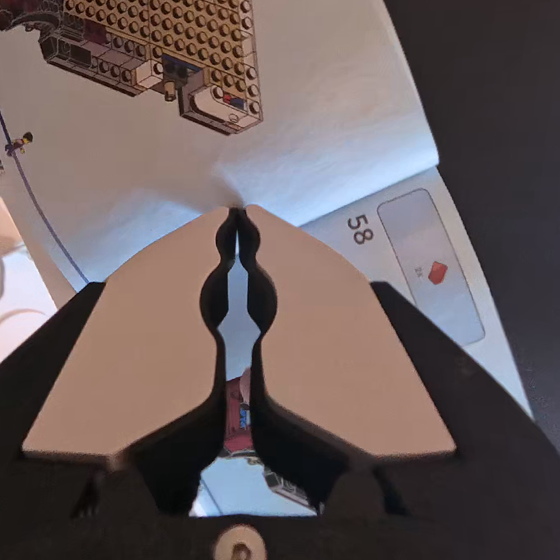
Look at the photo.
Query: Estimate depth: pixel <305, 131>. Reply in plain English.
Result: I'd say 13.1 centimeters.
Query: Report the depth value at pixel <314, 185>. Reply in plain English.
Result: Somewhere near 13.9 centimeters.
Query: Which one is less deep in the scene, pixel <528, 237> or pixel <398, 448>? Reply in plain English.
Result: The closer one is pixel <398, 448>.
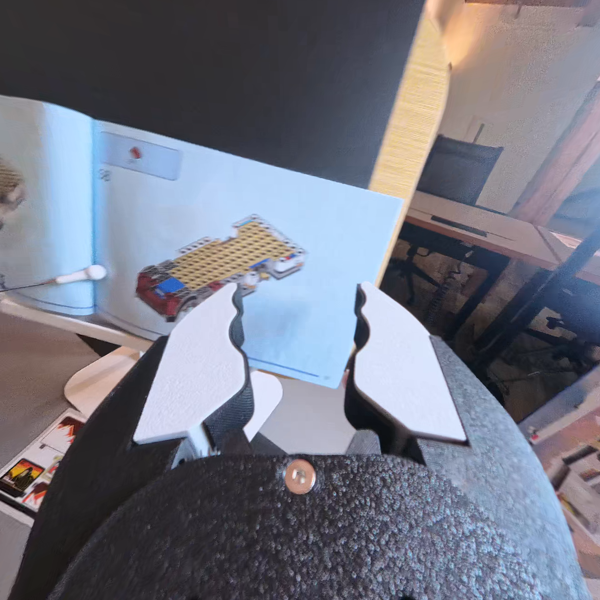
Query: Estimate depth: pixel <429, 464>. Reply in plain English.
Result: I'd say 5.5 centimeters.
Query: Report the depth value at pixel <595, 179>. Reply in plain English.
Result: Somewhere near 190.4 centimeters.
Query: Which one is less deep in the scene, pixel <552, 367> or pixel <47, 400>? Reply in plain English.
Result: The closer one is pixel <47, 400>.
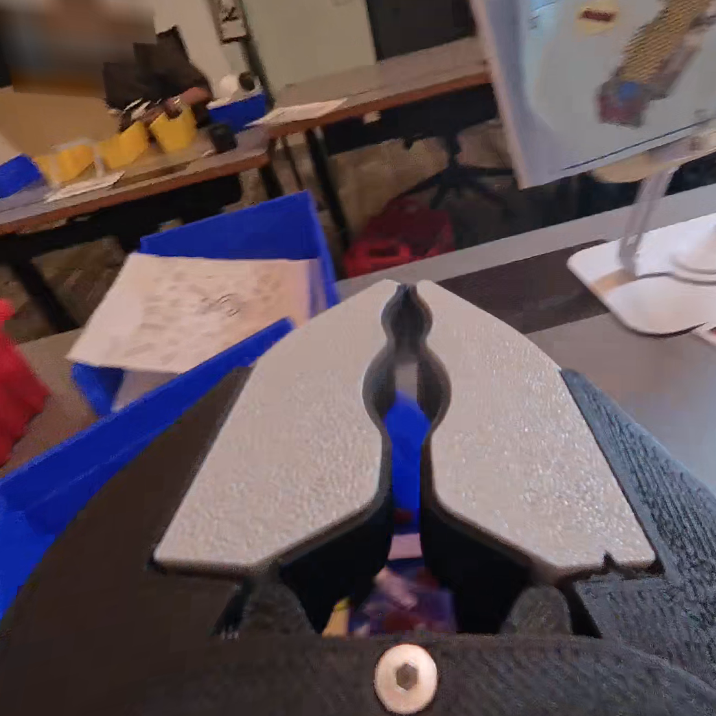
Query: Estimate depth: pixel <291, 591>. Reply in plain English.
Result: I'd say 6.6 centimeters.
Query: Report the depth value at pixel <126, 552>. Reply in plain English.
Result: Somewhere near 7.0 centimeters.
Query: Which one is less deep in the scene, pixel <92, 144> or pixel <493, 631>? Reply in plain English.
Result: The closer one is pixel <493, 631>.
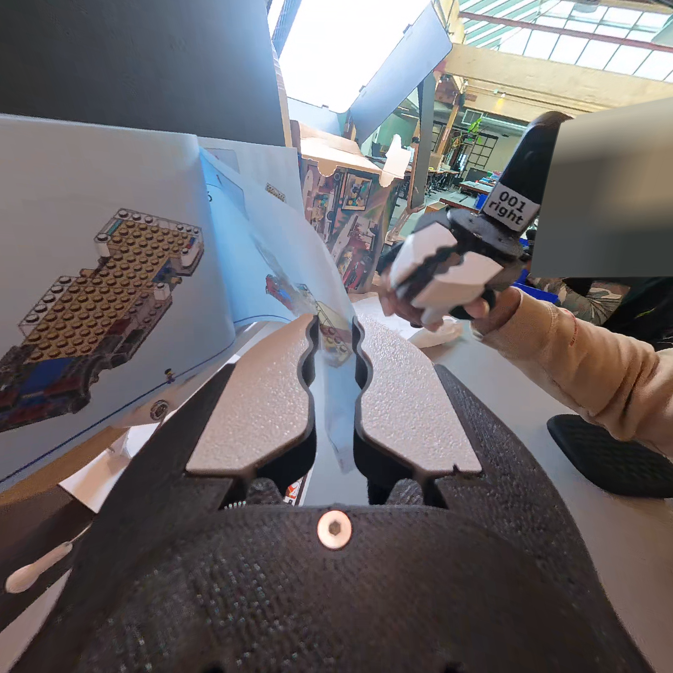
Query: Estimate depth: pixel <233, 123>. Reply in plain English.
Result: I'd say 21.6 centimeters.
Query: Report the depth value at pixel <1, 224>. Reply in plain English.
Result: Somewhere near 9.0 centimeters.
Query: Which one is less deep in the scene, pixel <192, 48> or pixel <637, 38>? Reply in plain English.
Result: The closer one is pixel <192, 48>.
